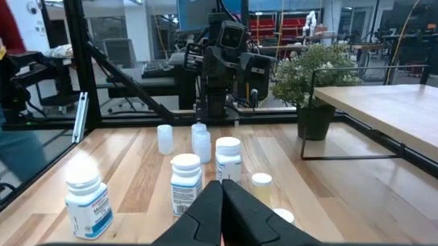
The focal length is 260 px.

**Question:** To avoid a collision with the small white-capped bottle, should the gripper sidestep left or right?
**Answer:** Right

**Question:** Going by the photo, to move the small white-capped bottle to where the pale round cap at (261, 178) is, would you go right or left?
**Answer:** Right

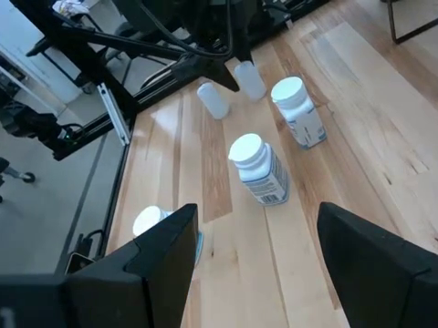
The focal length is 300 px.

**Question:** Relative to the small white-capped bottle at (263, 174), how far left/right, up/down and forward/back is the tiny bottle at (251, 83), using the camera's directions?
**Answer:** 0.0cm to the left / 15.0cm up / 17.6cm forward

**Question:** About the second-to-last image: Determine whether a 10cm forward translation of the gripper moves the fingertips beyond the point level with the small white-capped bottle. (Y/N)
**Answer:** N

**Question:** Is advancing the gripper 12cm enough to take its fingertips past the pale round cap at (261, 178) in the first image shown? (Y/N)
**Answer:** N

